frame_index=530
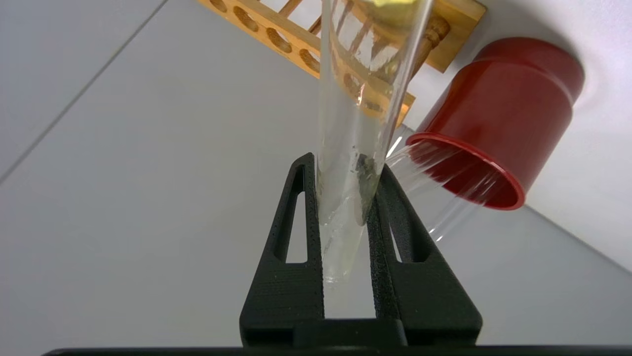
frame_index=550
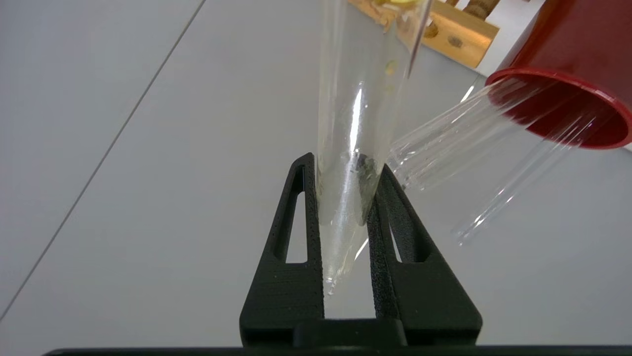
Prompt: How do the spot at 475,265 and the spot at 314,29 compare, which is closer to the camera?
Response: spot at 475,265

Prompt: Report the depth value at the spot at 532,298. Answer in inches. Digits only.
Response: 14.0

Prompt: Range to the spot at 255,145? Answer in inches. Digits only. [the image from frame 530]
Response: 16.7

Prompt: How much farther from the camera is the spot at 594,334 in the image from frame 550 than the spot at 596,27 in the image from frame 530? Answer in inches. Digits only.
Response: 6.7

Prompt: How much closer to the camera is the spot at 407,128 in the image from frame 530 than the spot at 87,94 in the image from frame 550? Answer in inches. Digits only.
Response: 4.3

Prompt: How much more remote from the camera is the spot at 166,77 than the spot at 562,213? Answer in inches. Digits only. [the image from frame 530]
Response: 3.6

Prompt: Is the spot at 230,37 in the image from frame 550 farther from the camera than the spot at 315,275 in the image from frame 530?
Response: Yes

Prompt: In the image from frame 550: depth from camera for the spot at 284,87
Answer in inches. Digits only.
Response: 17.4

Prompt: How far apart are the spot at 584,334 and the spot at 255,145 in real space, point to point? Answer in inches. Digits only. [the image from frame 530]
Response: 18.0

